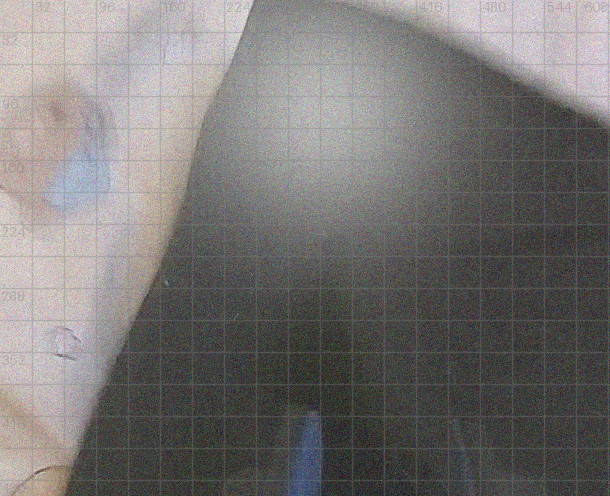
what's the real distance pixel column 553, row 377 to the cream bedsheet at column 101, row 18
22.7 centimetres
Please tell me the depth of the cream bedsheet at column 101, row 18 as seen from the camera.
21.7 centimetres
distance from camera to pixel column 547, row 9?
30.0 centimetres
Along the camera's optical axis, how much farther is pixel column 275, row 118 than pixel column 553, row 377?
3.5 centimetres
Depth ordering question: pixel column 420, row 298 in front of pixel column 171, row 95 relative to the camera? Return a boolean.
true
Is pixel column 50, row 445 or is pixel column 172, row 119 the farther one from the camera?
pixel column 172, row 119
